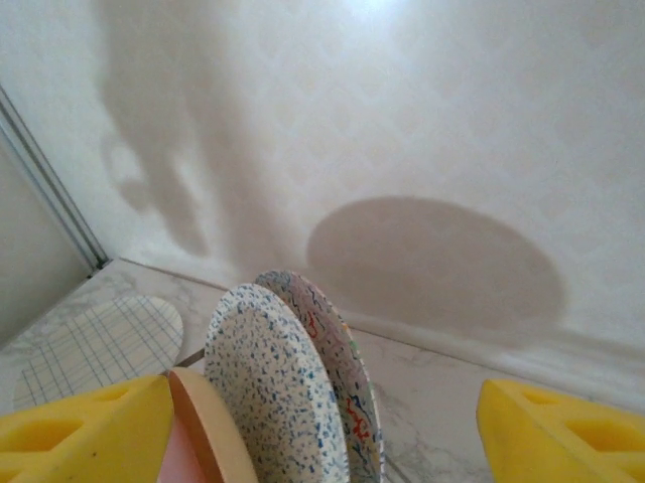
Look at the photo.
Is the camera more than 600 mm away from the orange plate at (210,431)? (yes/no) no
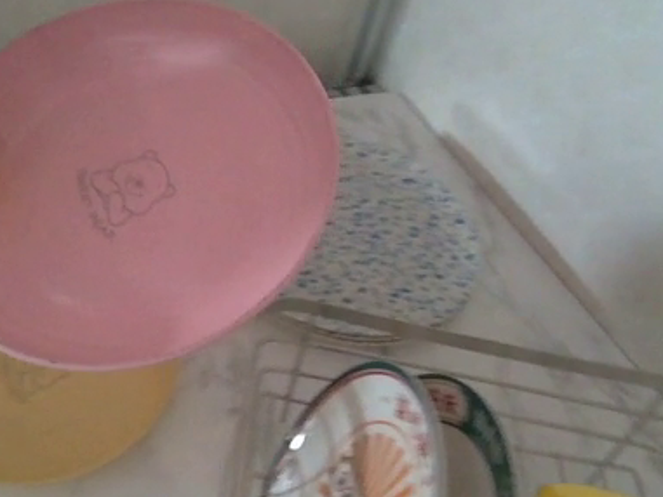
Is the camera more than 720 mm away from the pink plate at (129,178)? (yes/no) no
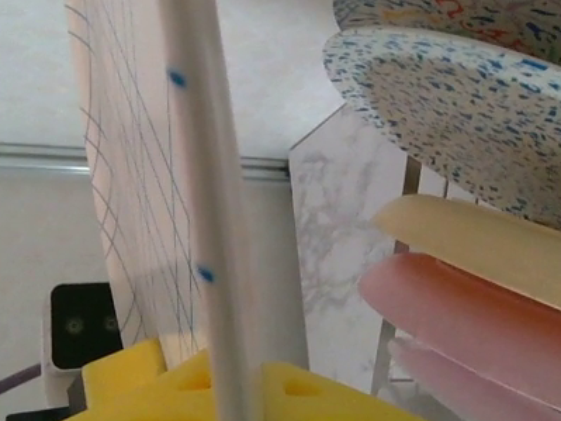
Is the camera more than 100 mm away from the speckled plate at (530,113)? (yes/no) yes
